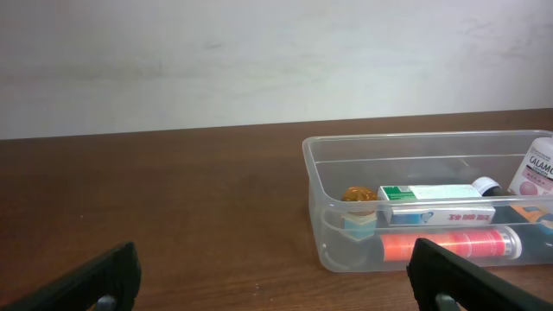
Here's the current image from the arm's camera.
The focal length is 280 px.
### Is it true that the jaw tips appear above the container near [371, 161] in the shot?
No

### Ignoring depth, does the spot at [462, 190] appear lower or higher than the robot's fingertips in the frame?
Higher

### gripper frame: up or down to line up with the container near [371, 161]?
Down

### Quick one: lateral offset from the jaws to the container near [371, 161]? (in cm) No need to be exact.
12 cm to the right

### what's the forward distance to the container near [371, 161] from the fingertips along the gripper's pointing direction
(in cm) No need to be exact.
About 25 cm

